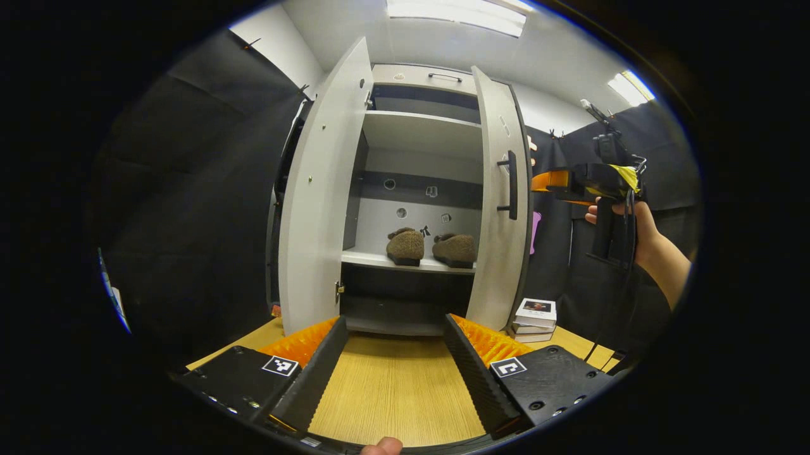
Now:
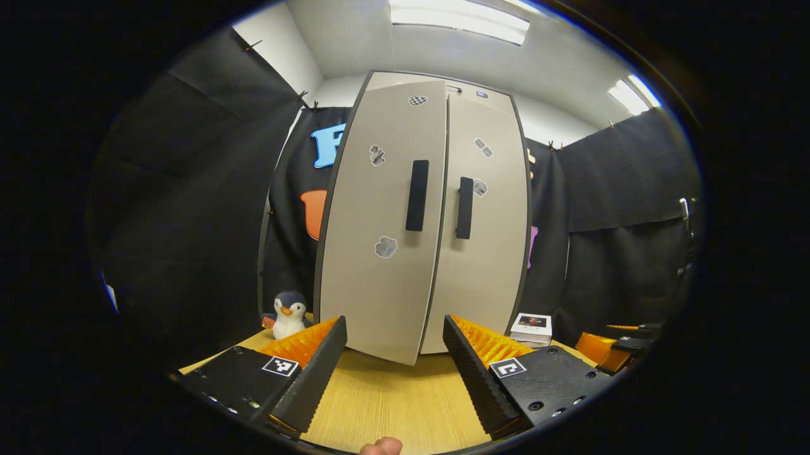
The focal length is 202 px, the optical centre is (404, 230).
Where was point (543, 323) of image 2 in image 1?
[547, 308]
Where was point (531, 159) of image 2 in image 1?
[532, 146]
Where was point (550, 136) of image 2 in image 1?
[551, 124]
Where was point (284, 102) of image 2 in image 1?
[286, 96]
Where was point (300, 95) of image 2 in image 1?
[301, 88]
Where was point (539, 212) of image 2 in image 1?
[541, 198]
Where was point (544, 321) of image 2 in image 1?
[549, 307]
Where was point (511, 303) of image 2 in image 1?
[515, 285]
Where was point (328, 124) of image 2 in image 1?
hidden
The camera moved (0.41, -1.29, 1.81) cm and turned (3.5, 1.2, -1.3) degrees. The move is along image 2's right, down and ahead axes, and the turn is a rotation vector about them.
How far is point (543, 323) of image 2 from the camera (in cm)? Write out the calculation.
Match in image 1: (547, 308)
Lens distortion: too large to triangulate
Depth by eye ≈ 56.5 cm
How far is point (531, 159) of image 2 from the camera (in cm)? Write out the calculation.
Match in image 1: (532, 146)
Lens distortion: too large to triangulate
Depth by eye ≈ 99.2 cm
